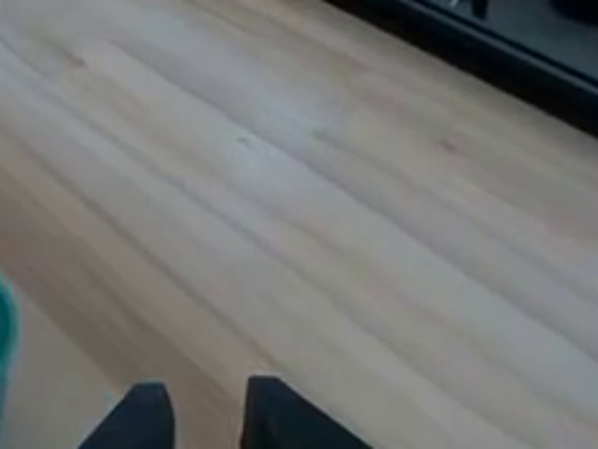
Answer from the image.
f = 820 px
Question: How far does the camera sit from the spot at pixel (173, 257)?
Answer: Approx. 12.8in.

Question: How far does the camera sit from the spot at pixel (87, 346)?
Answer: Approx. 11.2in.

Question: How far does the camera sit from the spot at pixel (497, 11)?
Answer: Approx. 95.4in.

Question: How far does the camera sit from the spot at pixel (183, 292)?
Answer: Approx. 12.3in.

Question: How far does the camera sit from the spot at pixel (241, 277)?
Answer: Approx. 12.8in.

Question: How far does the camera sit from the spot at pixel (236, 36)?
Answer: Approx. 18.3in.

